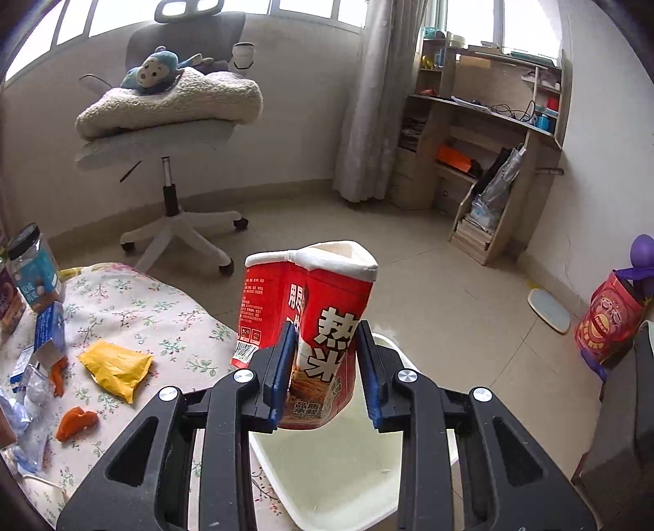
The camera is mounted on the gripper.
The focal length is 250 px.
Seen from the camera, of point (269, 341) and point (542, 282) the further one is point (542, 282).
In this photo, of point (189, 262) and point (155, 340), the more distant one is point (189, 262).
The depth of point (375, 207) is 1.429 m.
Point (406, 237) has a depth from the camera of 1.182 m.
